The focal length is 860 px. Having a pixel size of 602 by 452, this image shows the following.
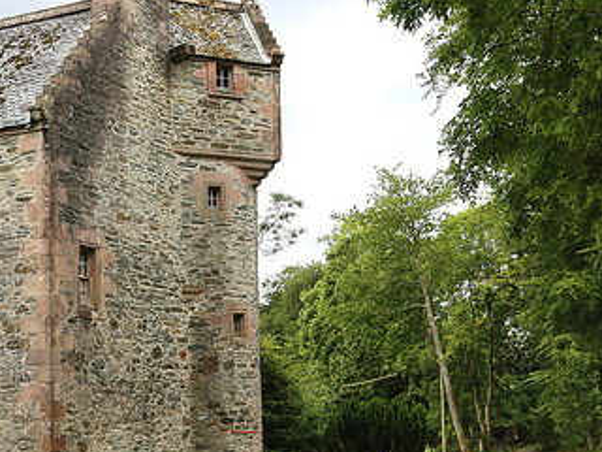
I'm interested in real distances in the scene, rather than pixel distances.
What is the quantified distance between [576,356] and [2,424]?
23164 millimetres

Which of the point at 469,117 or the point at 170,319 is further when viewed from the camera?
the point at 170,319

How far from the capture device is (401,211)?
45.3 m

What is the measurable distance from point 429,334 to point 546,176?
118 ft

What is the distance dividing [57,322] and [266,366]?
713 inches

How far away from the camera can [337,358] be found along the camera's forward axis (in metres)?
53.3

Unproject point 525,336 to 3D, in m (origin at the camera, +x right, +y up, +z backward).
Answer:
(12.88, -6.39, -51.21)

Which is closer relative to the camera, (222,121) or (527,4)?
(527,4)

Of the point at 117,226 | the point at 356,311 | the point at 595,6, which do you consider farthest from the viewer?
the point at 356,311

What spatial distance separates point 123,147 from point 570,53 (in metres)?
10.8

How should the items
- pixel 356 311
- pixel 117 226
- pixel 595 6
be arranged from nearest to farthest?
pixel 595 6, pixel 117 226, pixel 356 311

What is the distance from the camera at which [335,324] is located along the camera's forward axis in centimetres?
4909

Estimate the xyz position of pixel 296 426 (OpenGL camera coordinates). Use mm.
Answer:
(-194, -7994, -34259)

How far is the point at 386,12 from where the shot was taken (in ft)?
39.6

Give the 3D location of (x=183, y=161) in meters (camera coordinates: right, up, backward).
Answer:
(-2.91, 1.60, -21.26)

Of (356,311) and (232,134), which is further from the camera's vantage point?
(356,311)

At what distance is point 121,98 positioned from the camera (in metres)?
19.4

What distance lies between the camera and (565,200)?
12.3 meters

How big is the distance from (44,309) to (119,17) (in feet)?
23.5

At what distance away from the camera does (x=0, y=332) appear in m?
17.0

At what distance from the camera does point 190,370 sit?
2077 centimetres

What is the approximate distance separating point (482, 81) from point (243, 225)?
36.0 feet

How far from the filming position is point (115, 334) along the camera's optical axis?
1844 cm
